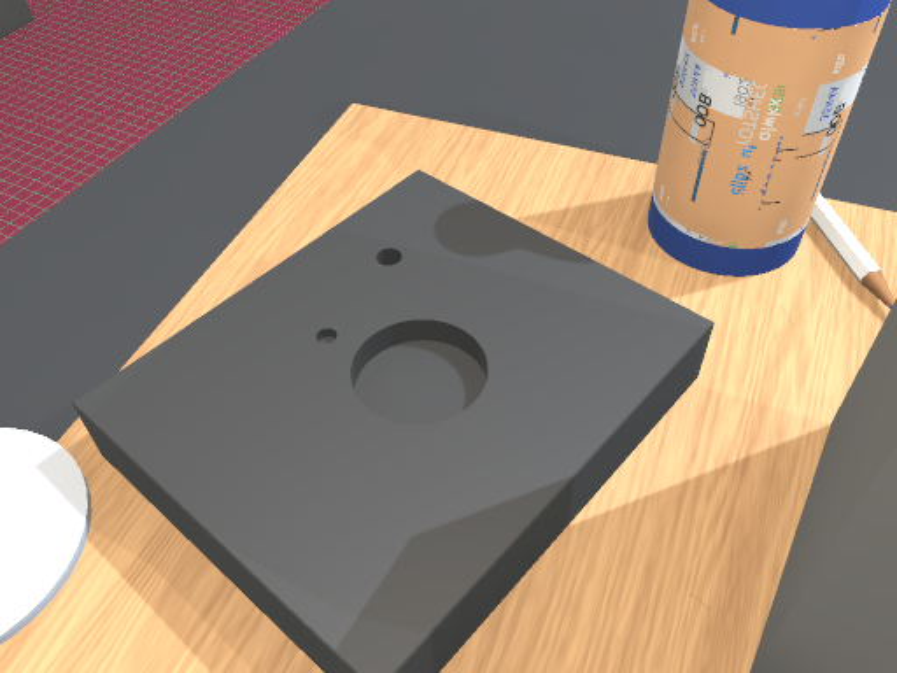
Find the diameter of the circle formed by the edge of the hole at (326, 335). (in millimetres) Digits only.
7
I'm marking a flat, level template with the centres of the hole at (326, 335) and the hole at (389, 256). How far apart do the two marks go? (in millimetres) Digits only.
44
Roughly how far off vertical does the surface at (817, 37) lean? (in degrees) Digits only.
0
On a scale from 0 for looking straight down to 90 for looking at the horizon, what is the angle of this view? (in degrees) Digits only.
43
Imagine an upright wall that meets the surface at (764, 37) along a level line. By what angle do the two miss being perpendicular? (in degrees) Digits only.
90
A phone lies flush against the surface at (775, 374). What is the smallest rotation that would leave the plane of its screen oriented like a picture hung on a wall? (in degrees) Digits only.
90
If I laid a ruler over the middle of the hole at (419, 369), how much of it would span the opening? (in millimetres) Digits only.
45
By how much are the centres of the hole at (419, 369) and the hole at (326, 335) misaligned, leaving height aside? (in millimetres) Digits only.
35
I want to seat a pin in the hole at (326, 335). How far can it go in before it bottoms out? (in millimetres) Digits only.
4
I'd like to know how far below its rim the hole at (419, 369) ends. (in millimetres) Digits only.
11
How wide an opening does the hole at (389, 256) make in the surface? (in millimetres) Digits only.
10
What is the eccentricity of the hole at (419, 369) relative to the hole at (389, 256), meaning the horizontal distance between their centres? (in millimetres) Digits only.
56
